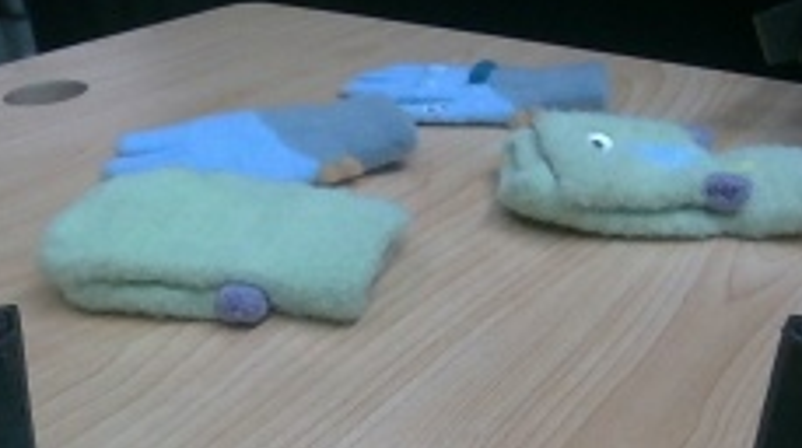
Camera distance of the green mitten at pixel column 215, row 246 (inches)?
Its depth is about 9.5 inches.

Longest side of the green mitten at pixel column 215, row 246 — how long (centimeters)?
close to 10.9 centimeters

